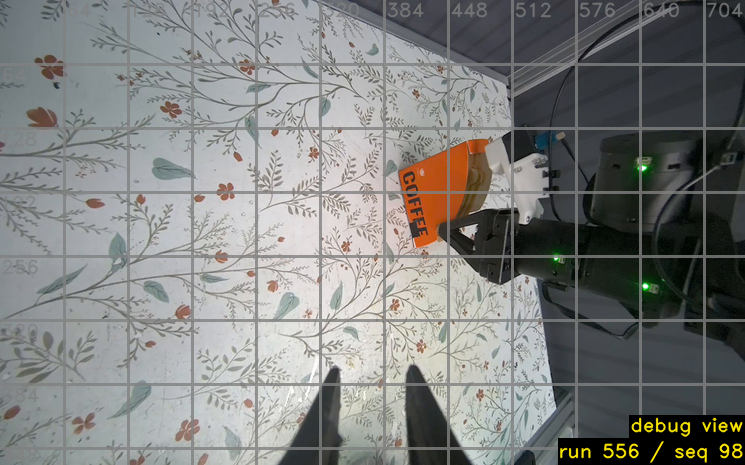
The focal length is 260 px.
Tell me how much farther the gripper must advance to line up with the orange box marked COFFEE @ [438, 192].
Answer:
26.8cm
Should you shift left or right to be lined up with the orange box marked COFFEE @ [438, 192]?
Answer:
Right
